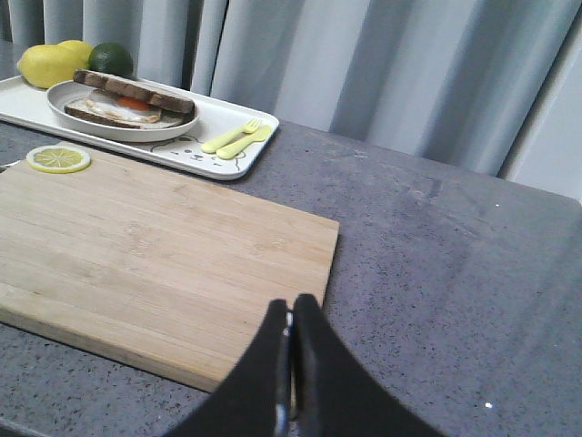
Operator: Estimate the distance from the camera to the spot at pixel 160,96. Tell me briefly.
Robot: That's 593 millimeters.
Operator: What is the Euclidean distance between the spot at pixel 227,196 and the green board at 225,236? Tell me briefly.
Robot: The camera can't see the green board from here.
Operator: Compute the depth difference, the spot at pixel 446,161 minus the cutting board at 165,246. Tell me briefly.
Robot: It's 440 millimeters farther away.
